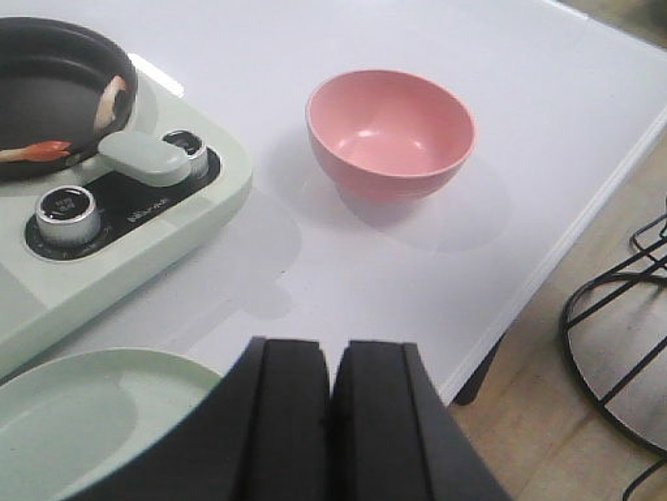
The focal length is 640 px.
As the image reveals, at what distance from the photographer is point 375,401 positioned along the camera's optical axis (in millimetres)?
95

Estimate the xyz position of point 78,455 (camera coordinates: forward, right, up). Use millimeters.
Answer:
(357, -141, -113)

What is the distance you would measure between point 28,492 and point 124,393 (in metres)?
0.07

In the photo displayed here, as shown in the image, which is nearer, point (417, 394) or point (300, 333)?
point (417, 394)

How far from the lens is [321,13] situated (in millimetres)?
708

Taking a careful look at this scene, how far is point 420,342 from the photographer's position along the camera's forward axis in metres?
0.44

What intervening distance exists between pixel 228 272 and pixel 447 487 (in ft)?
1.29

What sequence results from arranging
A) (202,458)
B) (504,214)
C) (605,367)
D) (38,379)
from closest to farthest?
1. (202,458)
2. (38,379)
3. (504,214)
4. (605,367)

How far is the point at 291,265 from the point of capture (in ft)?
1.54

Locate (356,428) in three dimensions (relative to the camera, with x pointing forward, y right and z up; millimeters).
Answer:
(88, 3, -24)

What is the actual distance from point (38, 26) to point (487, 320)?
40.5 centimetres

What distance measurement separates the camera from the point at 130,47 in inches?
24.46

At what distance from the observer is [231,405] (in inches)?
3.59

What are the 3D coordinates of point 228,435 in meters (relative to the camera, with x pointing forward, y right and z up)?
(0.083, -0.014, -0.024)

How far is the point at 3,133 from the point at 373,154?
27.9 centimetres

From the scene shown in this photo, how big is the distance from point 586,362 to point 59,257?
136.6 centimetres

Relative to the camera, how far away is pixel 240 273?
18.10 inches

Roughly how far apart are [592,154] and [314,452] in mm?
582

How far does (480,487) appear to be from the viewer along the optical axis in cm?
7.8

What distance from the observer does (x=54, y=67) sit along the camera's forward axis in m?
0.49

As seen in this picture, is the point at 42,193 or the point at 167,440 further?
the point at 42,193

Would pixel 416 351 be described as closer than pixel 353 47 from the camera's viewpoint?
Yes

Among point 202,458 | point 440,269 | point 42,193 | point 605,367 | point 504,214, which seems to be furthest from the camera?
point 605,367
